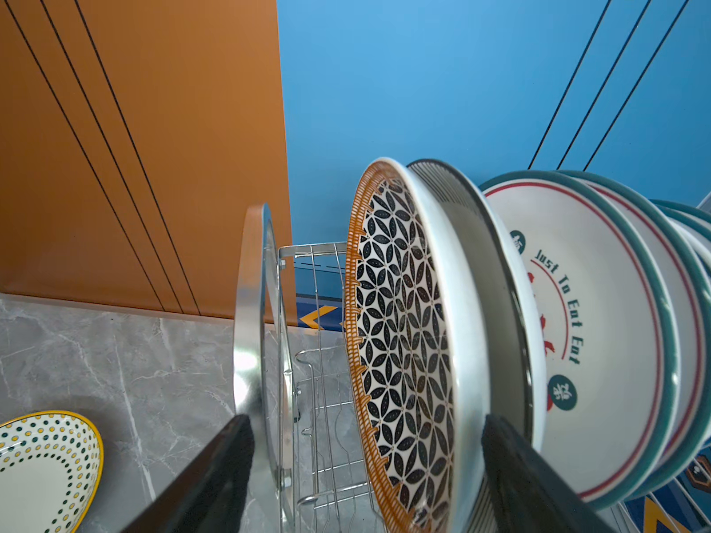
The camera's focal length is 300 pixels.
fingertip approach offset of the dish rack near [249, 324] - 0.046 m
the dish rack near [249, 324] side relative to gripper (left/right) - left
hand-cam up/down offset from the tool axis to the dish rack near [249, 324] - 0.003 m up
